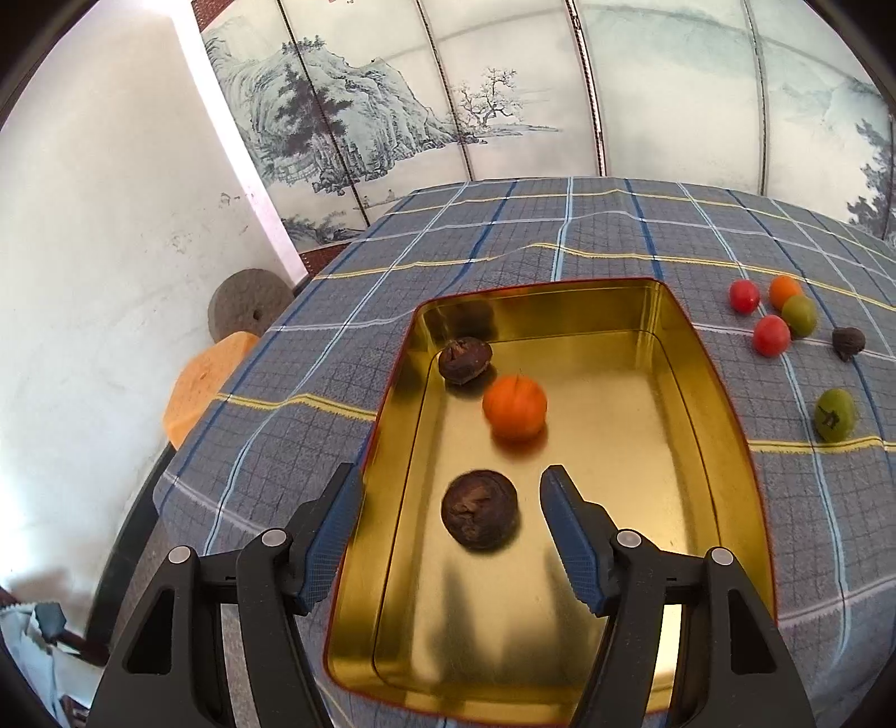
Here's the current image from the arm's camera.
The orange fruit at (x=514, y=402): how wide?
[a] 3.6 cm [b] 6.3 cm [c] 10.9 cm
a
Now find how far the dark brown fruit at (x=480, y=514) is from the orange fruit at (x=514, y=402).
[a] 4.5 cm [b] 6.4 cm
b
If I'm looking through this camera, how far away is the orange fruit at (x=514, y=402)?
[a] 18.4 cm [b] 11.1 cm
a
